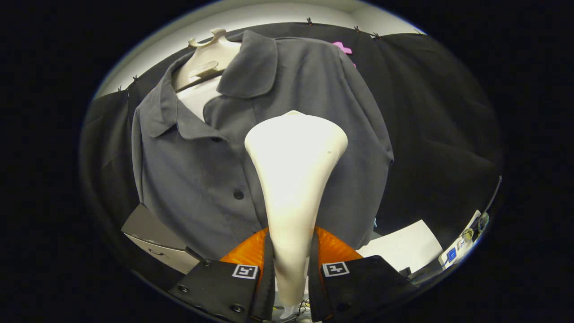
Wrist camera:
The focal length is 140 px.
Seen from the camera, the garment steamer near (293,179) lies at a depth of 10.6cm.
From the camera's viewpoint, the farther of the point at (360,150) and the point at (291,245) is the point at (360,150).
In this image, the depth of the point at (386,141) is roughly 20.0cm.
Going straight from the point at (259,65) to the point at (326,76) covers 10.2cm.
